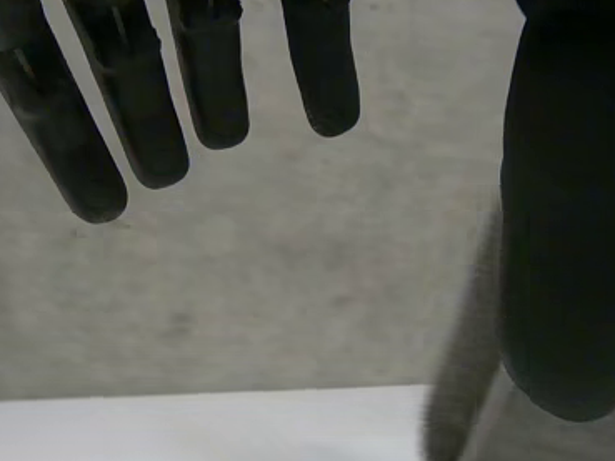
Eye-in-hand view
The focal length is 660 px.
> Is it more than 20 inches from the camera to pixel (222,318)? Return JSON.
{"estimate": true}
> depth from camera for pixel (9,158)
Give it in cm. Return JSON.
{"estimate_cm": 56.2}
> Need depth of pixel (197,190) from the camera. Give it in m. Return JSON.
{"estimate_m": 0.660}
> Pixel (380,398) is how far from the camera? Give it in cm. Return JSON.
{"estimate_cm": 75.0}
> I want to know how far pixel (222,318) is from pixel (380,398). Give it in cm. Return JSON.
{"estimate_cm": 21.4}
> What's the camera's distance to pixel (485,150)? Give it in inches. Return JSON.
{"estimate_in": 35.0}
